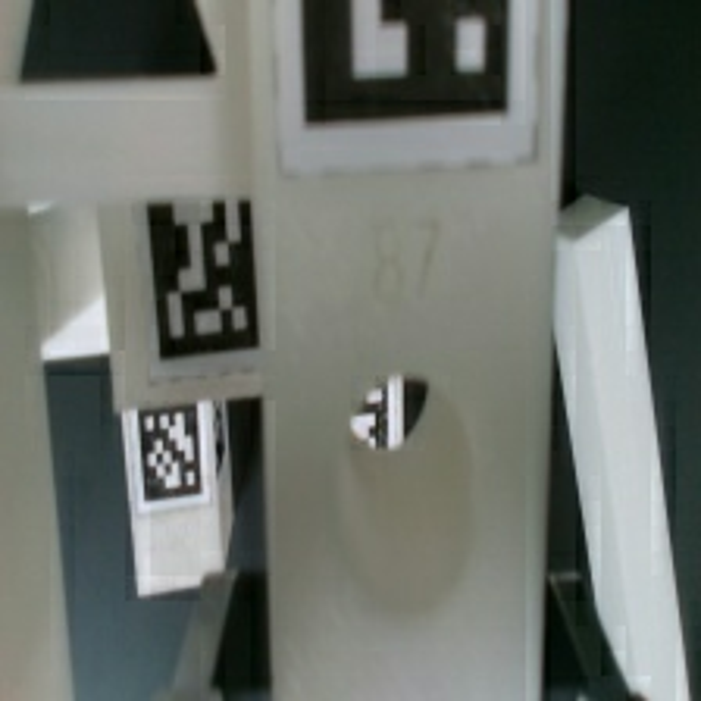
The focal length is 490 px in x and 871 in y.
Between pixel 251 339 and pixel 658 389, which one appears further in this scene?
pixel 658 389

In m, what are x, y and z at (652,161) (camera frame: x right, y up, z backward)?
(0.121, 0.042, -0.203)

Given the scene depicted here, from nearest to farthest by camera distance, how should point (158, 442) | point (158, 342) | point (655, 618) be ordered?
point (158, 342) < point (158, 442) < point (655, 618)

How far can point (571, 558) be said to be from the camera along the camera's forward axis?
8.79 inches

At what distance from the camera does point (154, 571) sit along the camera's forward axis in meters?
0.18

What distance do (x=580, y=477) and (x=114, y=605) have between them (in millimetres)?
203

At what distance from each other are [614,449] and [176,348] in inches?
6.30

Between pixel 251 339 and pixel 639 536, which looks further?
pixel 639 536

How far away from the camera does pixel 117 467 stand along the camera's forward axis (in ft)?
0.68

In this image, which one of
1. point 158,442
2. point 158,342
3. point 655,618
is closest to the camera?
point 158,342

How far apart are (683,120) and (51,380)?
263 mm

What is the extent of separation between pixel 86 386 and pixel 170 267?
0.13 metres

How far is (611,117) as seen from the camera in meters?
0.20

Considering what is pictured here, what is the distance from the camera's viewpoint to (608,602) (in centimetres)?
20.9

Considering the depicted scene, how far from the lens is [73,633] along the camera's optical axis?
0.705 feet

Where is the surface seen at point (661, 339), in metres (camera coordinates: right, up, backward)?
(0.131, 0.001, -0.213)

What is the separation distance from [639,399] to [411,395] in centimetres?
8.5

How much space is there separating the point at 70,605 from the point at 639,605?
9.27 inches

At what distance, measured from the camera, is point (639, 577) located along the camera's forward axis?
194 millimetres

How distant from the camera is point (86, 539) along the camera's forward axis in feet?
0.69

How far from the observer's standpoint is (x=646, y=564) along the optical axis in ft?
0.63

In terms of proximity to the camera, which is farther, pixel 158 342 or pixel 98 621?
pixel 98 621

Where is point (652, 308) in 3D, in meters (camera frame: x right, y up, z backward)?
(0.126, 0.009, -0.211)
